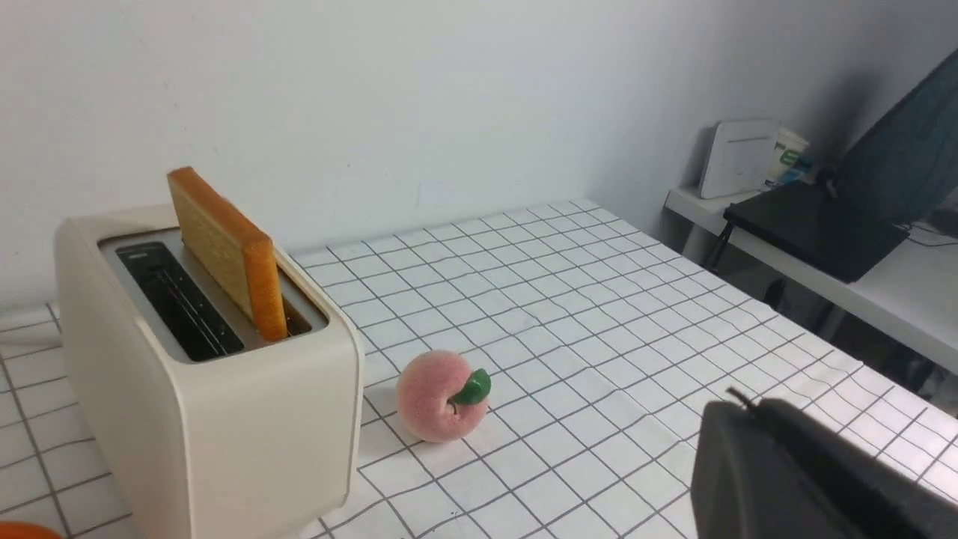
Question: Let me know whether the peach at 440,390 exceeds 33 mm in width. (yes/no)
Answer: Yes.

